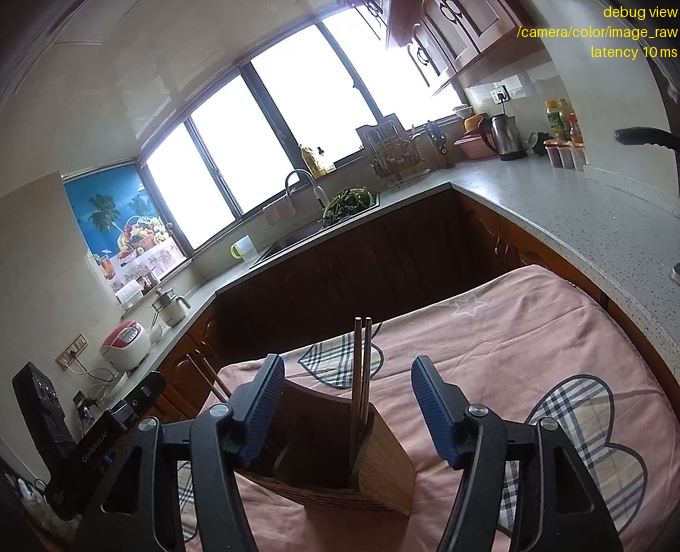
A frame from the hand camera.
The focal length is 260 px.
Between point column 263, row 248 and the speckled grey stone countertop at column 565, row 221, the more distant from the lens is point column 263, row 248.
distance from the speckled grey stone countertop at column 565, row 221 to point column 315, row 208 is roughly 1.50 m
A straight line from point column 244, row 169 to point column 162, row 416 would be 1.79 m long.
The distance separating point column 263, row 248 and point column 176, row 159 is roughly 1.24 m.
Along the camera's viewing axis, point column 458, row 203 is 1.03 m out.
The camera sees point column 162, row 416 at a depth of 0.85 m.
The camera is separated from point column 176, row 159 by 1.74 m.
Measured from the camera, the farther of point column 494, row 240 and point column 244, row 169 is point column 244, row 169.
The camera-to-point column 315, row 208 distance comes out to 1.67 m.
